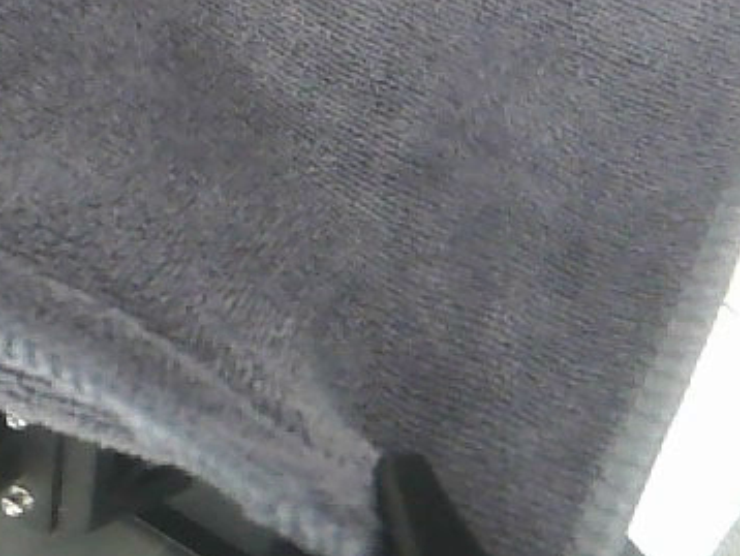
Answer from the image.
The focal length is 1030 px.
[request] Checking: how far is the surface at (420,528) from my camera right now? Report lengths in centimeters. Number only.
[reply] 9.9
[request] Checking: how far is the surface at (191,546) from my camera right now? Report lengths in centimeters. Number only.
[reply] 39.0
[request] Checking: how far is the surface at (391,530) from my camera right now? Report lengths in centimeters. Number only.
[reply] 10.0
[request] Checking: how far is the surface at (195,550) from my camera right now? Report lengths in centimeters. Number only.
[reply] 39.0
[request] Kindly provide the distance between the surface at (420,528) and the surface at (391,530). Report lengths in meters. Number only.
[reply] 0.003
